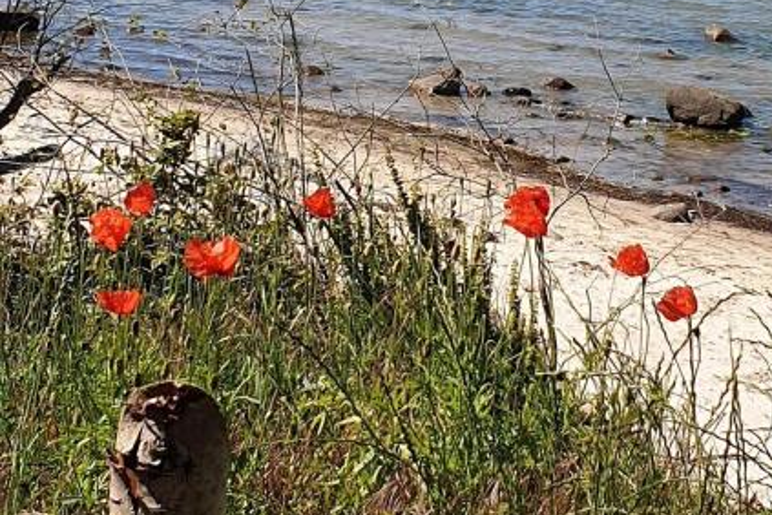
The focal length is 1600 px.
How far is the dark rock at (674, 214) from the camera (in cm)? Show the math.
Edges: (652, 216), (690, 214)
Real size ≈ 29.5 cm
Apparent size = √((690 - 652)² + (216 - 214)²) = 38 px
Depth = focal length × real size / apparent size = 1600 × 29.5 / 38 = 1242.1 cm
